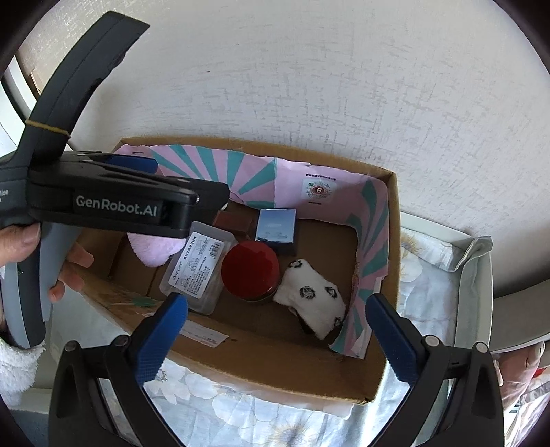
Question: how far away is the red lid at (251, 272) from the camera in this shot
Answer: Roughly 17.0 cm from the viewpoint.

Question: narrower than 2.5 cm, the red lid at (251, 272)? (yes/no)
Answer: no

